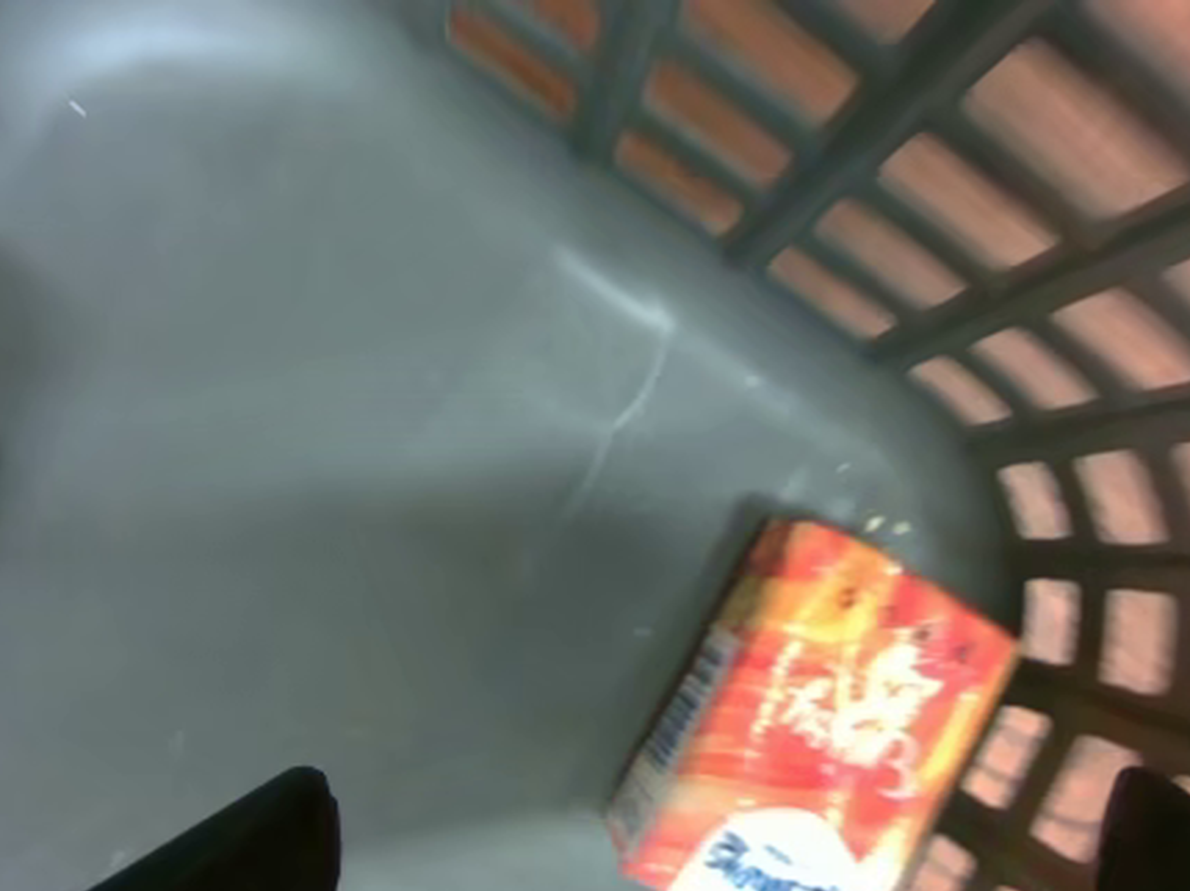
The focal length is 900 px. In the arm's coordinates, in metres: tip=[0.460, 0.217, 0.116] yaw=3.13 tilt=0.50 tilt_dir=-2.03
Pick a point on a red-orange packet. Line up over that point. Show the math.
Red-orange packet: at (795, 765)
Spot straight below the gripper: (595, 660)
Offset right in the picture ~ 0.035 m
Offset up in the picture ~ -0.017 m
Picture right, in the arm's axes = (cos(yaw), sin(yaw)) = (cos(3.13), sin(3.13)) = (-1.000, 0.012)
Picture up, in the arm's axes = (-sin(yaw), cos(yaw)) = (-0.012, -1.000)
Move = offset right * picture right + offset up * picture up = 0.035 * (-1.000, 0.012) + (-0.017) * (-0.012, -1.000) = (-0.035, 0.017) m
Target = tip + move = (0.460, 0.217) + (-0.035, 0.017) = (0.425, 0.234) m
Length of the move = sqrt((-0.035)**2 + 0.017**2) = 0.039 m
Lined up already (within 0.02 m)? 0.039 >= 0.02, so no
